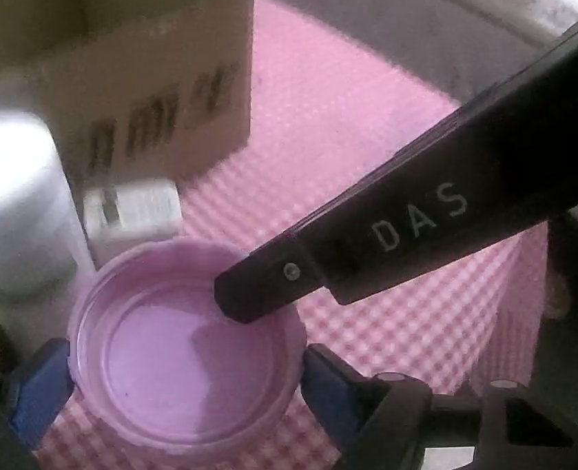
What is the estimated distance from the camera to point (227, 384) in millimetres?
143

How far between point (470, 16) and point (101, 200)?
53.3 cm

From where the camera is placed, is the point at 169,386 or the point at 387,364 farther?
the point at 387,364

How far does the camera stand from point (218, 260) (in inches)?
6.17

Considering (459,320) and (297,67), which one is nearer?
(459,320)

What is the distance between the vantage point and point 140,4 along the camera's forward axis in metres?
0.322

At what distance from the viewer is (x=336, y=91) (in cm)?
37.5

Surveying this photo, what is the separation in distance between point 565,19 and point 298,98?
360mm

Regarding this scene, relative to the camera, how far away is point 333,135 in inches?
13.44

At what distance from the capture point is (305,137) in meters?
0.337

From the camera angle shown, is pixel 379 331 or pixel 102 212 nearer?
pixel 102 212

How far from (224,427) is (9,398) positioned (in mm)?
61

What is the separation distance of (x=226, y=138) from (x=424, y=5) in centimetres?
44.6

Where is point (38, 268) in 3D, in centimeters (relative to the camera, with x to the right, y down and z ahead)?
(-8.8, 1.2, 16.9)

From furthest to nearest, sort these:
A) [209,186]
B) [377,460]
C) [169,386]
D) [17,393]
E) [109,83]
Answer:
[209,186] > [109,83] > [169,386] > [17,393] > [377,460]

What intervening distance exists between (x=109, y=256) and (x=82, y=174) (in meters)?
0.047

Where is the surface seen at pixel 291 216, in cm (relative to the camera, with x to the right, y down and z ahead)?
(0.2, -1.0, 29.0)

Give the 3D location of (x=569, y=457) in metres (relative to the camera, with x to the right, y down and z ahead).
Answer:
(0.048, 0.035, 0.070)

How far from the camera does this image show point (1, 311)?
178mm

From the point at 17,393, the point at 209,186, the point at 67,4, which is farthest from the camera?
the point at 67,4

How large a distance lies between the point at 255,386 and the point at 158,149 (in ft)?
0.540

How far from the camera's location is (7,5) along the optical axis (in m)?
0.333

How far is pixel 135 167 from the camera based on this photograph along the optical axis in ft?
0.860
